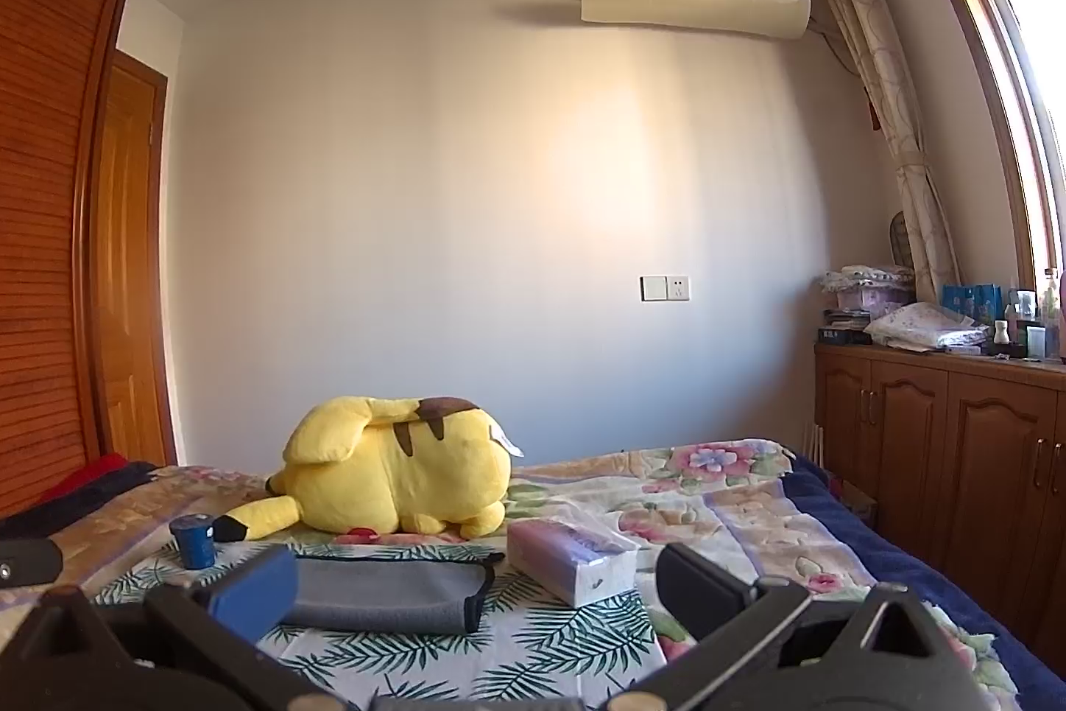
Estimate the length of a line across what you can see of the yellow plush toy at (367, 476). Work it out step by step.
True span ≈ 21.3 cm
Edge pixels: (367, 397), (368, 528)
Apparent span = √((368 - 367)² + (528 - 397)²) = 131 px
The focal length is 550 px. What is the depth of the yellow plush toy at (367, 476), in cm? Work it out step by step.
Distance = focal length × true span / apparent span = 550 × 21.3 / 131 = 89.4 cm
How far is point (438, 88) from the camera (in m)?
1.693
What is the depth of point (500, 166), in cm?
172.7
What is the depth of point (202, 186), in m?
1.830
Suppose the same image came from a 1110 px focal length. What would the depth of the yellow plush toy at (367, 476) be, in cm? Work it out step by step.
Distance = focal length × true span / apparent span = 1110 × 21.3 / 131 = 180.5 cm
